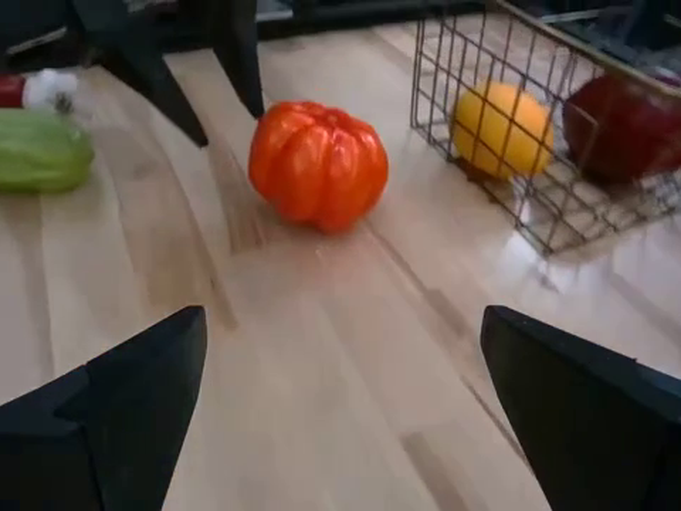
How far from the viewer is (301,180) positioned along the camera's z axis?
0.245 meters

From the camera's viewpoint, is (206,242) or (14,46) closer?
(14,46)

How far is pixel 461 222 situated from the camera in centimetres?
30.5

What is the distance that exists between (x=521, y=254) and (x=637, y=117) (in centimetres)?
11.9

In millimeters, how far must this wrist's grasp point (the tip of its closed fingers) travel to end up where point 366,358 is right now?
122

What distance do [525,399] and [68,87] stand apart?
33.9 cm

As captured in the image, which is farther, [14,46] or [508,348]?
[14,46]

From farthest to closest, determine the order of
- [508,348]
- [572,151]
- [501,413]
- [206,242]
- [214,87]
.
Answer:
[214,87]
[572,151]
[206,242]
[501,413]
[508,348]

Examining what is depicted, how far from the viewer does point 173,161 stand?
1.057 ft

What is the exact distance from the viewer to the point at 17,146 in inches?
10.21

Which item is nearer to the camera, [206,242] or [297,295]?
[297,295]

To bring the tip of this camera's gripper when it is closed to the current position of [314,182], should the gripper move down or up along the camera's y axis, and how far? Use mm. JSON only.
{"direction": "up", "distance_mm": 57}

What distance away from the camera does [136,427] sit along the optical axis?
0.231 feet

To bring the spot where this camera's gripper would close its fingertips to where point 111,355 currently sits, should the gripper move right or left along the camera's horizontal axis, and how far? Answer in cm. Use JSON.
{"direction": "left", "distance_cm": 4.3}

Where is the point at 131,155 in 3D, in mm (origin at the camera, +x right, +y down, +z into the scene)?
(-151, -72, 323)

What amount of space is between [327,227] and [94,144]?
19.4 cm

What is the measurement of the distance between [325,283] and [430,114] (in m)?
0.208

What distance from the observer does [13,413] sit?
0.058 meters

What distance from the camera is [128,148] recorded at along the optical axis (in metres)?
0.328

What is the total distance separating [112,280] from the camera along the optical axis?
0.244 m

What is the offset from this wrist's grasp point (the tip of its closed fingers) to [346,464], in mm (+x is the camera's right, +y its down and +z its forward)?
(-2, 68, 81)

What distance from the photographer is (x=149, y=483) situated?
0.075 metres

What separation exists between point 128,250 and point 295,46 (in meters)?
0.312

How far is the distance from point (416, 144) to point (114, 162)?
0.224 m

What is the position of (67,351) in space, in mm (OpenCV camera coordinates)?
(-130, 46, 212)

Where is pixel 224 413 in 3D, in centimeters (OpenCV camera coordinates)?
(-5.1, 6.9, 20.0)

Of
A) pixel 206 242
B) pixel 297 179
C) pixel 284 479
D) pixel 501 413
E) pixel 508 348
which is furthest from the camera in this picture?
pixel 206 242
